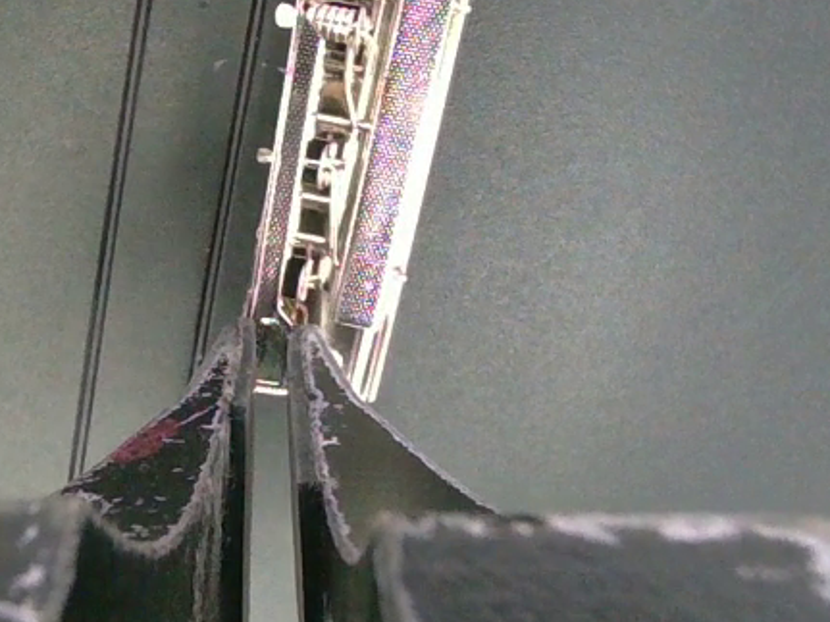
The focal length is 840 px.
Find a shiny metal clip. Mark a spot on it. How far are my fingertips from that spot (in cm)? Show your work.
Where the fingertips would meet: at (275, 342), depth ≈ 14.9 cm
Shiny metal clip: at (372, 20), depth ≈ 14.3 cm
Forward = object depth - fingertip depth = 14.3 - 14.9 = -0.6 cm
Right of the fingertips ≈ 1.7 cm
Down from the fingertips ≈ -5.6 cm
Distance = √(forward² + right² + down²) = √((-0.6)² + 1.7² + (-5.6)²) = 5.9 cm
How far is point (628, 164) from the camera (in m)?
0.152
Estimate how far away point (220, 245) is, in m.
0.155
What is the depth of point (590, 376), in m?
0.161
